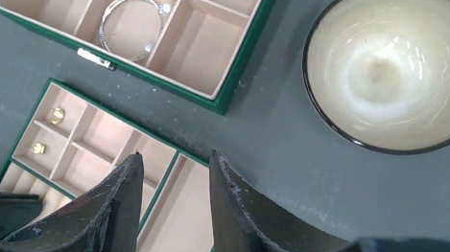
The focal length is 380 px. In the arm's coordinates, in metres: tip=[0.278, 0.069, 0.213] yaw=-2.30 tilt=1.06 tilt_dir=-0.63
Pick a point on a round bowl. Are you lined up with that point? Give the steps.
Round bowl: at (397, 62)
Where the gripper would land if lowered vertically: (217, 172)
Gap right in the picture ~ 0.156 m
Gap up in the picture ~ 0.090 m
Picture right, in the arm's axes = (cos(yaw), sin(yaw)) = (cos(-2.30), sin(-2.30)) = (-0.666, -0.746)
Picture up, in the arm's axes = (-sin(yaw), cos(yaw)) = (0.746, -0.666)
Move = gap right * picture right + gap up * picture up = 0.156 * (-0.666, -0.746) + 0.090 * (0.746, -0.666) = (-0.037, -0.176) m
Target = tip + move = (0.278, 0.069) + (-0.037, -0.176) = (0.241, -0.107) m
Length of the move = sqrt((-0.037)**2 + (-0.176)**2) = 0.180 m
Lined up (within 0.02 m)? 0.180 >= 0.02, so no
